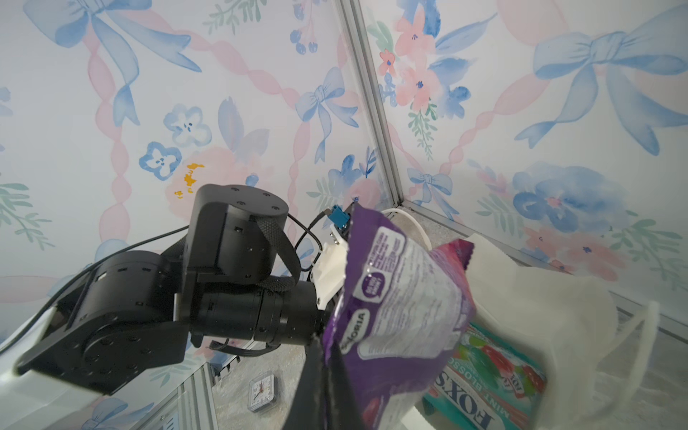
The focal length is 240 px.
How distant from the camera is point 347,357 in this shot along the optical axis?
0.296ft

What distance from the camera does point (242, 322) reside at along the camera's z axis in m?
0.203

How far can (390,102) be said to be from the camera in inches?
23.71

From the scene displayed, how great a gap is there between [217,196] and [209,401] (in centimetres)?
62.2

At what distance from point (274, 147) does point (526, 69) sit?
0.455m

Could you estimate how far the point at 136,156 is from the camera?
0.406 m

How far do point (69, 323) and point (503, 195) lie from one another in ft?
2.124

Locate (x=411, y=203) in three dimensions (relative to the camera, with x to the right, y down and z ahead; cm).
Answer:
(27.4, -3.3, 77.3)

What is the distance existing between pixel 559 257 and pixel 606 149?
0.232 meters

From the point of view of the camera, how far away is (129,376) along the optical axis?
168mm

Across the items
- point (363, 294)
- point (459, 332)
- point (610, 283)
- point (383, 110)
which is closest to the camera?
point (363, 294)

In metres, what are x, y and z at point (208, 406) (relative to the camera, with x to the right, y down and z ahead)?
(-0.277, 0.424, 0.568)

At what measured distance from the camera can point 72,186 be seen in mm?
377

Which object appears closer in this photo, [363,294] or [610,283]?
[363,294]

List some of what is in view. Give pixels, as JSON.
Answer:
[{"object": "purple packet", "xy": [402, 297]}]

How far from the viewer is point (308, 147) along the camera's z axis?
589 millimetres

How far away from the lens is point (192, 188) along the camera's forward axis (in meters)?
0.472

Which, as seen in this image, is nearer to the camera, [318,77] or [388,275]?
[388,275]
